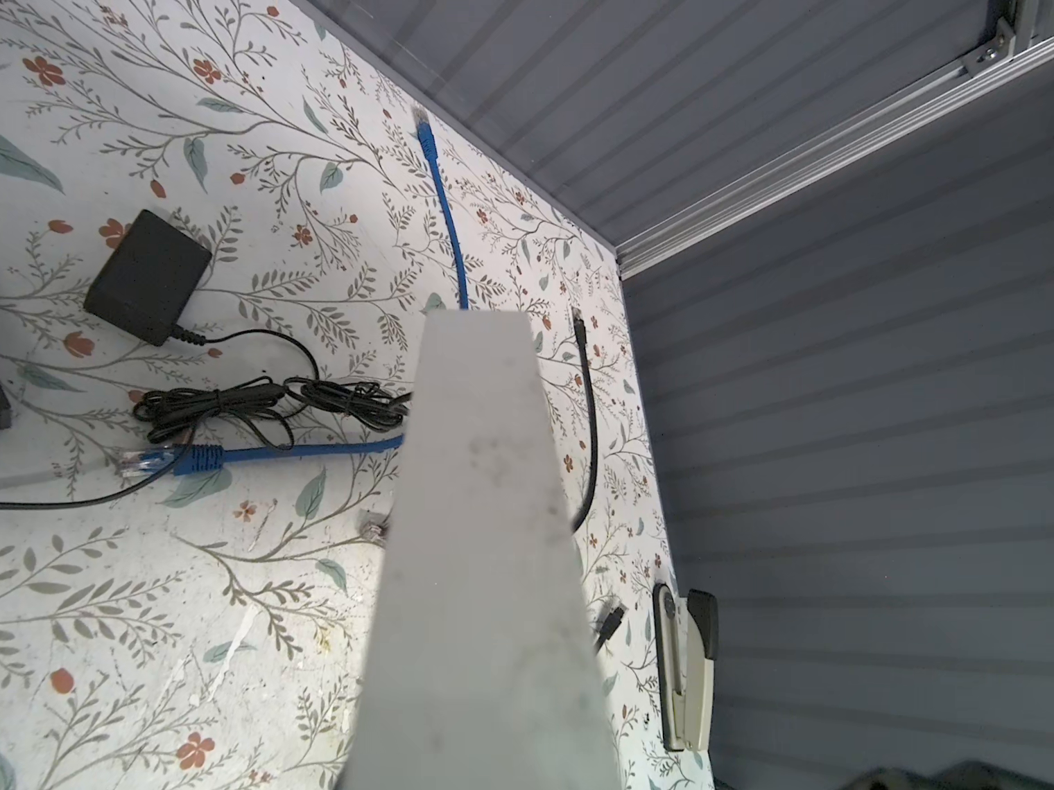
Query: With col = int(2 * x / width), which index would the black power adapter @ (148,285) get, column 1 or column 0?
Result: Column 0
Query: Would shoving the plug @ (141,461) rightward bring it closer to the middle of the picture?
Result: Yes
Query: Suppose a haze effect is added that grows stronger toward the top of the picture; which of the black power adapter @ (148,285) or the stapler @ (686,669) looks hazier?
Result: The black power adapter
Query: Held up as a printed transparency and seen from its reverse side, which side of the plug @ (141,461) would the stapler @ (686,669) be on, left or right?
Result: Left
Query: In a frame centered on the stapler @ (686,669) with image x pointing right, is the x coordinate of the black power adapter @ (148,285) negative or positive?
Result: Negative
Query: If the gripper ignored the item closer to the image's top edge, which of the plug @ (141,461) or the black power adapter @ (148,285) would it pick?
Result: The plug
